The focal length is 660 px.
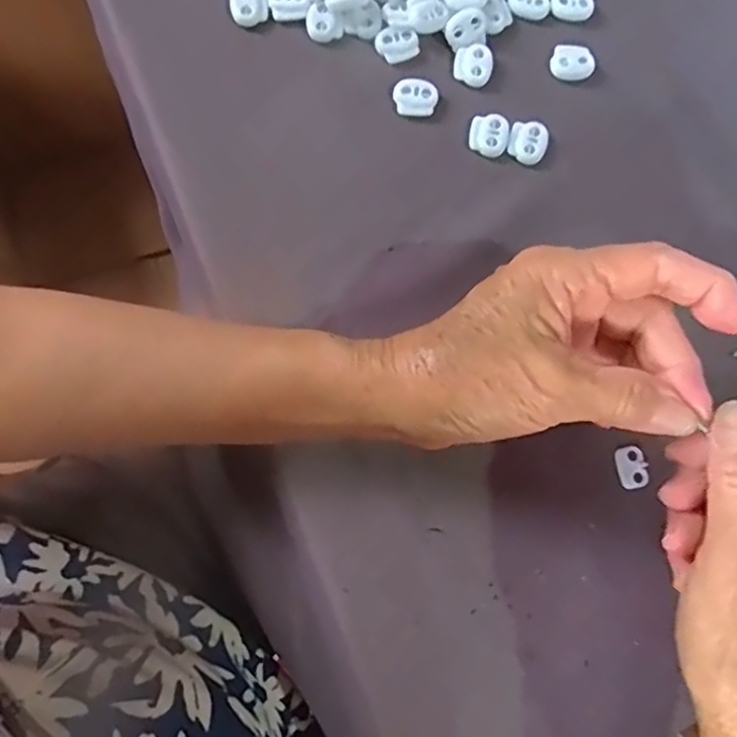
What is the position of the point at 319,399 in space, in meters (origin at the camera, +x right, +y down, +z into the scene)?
(-0.019, 0.012, 0.251)

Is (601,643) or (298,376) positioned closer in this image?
(298,376)

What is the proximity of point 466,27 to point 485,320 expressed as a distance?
18.4cm

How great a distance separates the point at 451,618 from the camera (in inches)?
11.22

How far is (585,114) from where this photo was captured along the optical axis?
337 mm

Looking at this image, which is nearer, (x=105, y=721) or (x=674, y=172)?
(x=105, y=721)

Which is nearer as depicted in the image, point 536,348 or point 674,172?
point 536,348

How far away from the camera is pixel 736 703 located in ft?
0.679

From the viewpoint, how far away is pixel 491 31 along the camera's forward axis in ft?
1.112

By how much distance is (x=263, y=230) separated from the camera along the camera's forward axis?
324 millimetres

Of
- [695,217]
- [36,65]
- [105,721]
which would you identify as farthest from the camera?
[36,65]

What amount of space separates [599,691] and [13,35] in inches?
30.74

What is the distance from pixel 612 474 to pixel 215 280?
0.208 m

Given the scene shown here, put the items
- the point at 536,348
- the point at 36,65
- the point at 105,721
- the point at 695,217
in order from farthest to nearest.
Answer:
the point at 36,65 > the point at 695,217 > the point at 105,721 > the point at 536,348

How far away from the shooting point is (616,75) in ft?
1.119

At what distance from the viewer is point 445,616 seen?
0.936ft

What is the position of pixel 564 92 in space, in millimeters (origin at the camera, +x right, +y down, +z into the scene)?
(101, -142, 338)

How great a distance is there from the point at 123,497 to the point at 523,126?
0.294 m

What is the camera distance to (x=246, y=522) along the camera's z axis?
1.118 feet

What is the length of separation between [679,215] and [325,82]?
0.192 metres

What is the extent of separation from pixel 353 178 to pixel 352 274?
0.164 feet

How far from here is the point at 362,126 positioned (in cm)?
33.2

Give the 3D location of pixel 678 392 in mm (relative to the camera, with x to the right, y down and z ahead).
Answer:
(116, 9, 245)
